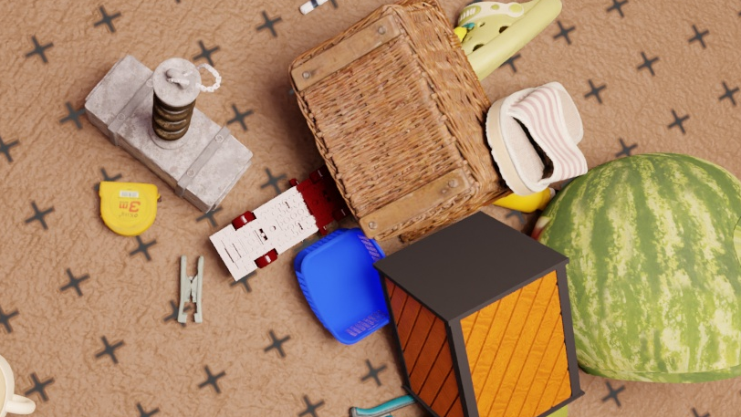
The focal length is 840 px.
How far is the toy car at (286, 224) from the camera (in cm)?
93.3
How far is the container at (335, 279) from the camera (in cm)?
93.2
